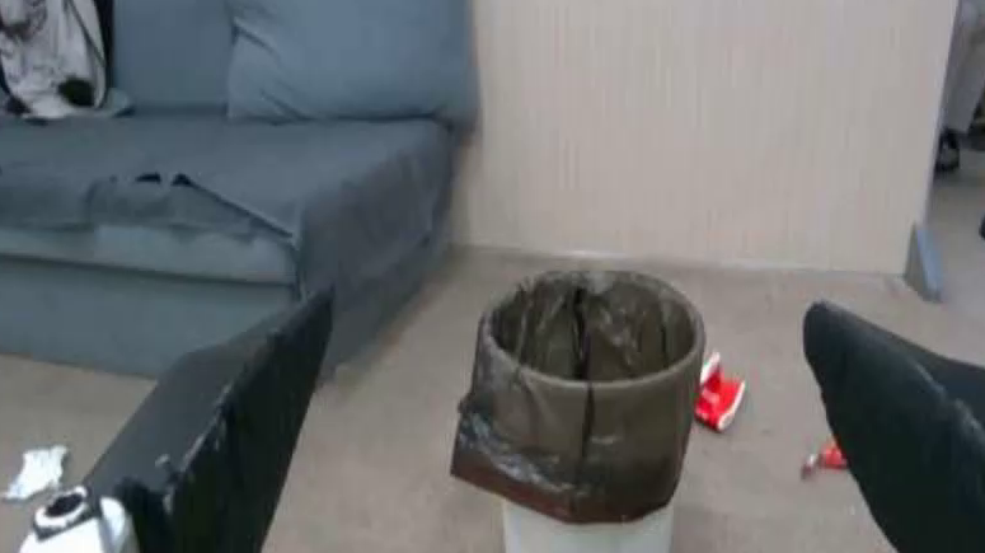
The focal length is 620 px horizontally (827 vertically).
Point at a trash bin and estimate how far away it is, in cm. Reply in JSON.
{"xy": [578, 408], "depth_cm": 58.0}
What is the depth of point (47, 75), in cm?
171.2
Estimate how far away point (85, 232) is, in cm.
111.9
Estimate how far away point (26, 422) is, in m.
1.09
